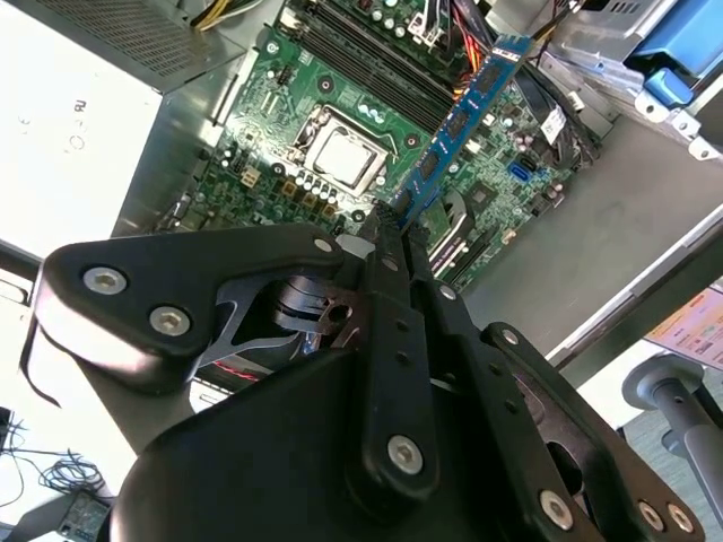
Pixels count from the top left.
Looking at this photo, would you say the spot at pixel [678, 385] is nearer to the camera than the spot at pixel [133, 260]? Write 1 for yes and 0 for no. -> 0
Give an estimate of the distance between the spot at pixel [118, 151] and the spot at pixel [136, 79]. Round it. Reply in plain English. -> Close to 3 cm.
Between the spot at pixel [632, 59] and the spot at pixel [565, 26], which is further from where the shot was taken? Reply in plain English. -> The spot at pixel [565, 26] lies farther out.
